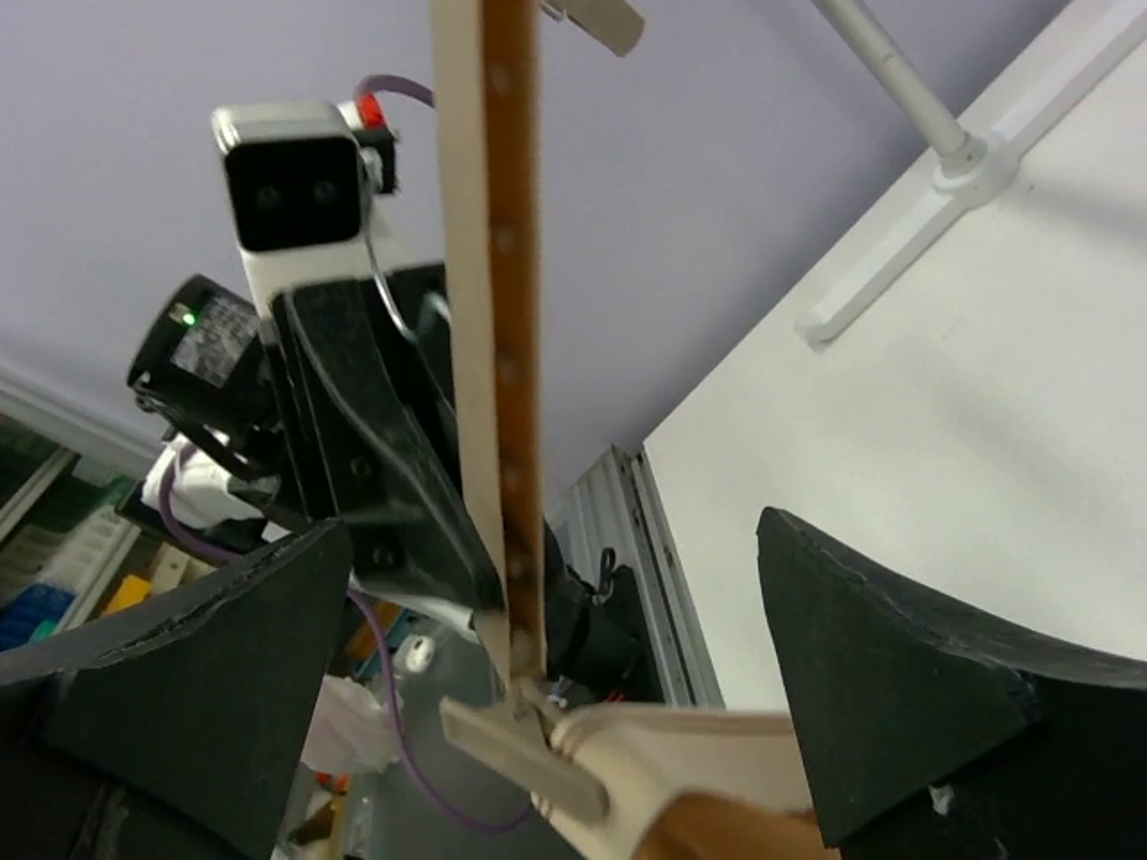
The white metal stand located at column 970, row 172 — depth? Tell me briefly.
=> Depth: 55.1 centimetres.
